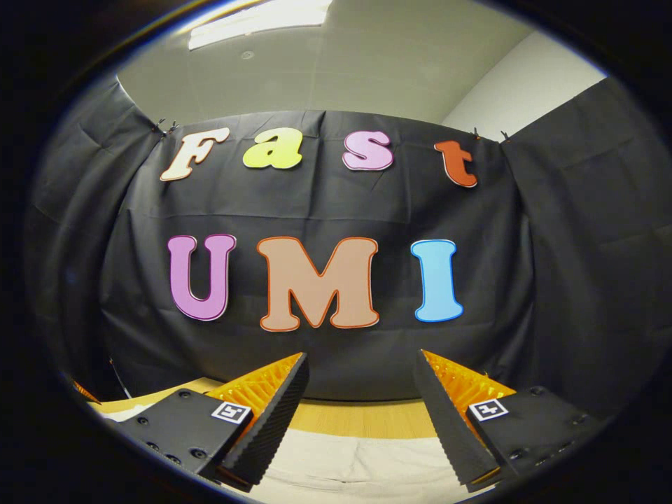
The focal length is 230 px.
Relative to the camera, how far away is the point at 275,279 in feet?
2.067

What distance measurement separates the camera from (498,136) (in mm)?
1048

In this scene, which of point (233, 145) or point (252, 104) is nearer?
point (233, 145)

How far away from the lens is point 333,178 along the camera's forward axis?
73.7cm

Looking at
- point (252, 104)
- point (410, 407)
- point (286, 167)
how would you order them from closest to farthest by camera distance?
point (410, 407) → point (286, 167) → point (252, 104)

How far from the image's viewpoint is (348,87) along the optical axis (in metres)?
1.591

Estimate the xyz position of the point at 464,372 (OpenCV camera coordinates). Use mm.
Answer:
(75, 83, 100)

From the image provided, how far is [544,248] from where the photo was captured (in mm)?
614

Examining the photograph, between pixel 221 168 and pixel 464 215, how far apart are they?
94.0 centimetres

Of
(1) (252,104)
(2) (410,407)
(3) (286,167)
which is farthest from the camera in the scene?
(1) (252,104)

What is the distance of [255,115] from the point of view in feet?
2.803

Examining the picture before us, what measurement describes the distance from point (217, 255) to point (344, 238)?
411mm

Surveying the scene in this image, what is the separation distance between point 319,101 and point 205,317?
2294mm

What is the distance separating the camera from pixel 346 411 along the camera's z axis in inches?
21.08

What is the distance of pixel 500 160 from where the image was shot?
2.644 ft

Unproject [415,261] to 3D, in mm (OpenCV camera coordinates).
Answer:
(243, 32, 654)

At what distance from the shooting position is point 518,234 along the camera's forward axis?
0.699 metres

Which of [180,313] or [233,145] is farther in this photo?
[233,145]

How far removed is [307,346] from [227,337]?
0.267m

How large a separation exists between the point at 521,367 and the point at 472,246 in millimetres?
627

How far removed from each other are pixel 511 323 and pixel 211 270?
1.071 meters

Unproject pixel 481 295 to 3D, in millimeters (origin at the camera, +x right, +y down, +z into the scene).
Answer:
(482, 163, 622)

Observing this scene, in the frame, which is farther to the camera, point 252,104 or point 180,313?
point 252,104
